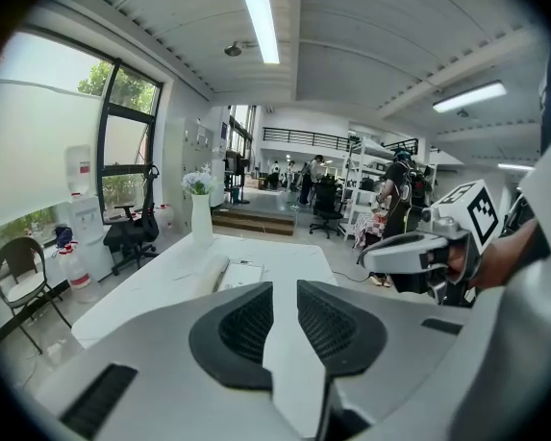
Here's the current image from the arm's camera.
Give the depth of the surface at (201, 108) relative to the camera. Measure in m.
Around 2.48 m.
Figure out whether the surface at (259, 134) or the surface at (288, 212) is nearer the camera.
The surface at (288, 212).
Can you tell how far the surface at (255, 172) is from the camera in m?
Depth: 4.98 m.
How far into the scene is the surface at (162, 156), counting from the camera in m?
That's 1.89 m.
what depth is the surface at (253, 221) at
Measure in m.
Roughly 2.94 m.
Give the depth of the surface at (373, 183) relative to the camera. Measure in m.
Depth: 2.50 m.
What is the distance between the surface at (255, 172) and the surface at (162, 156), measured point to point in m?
Somewhere around 3.36 m.
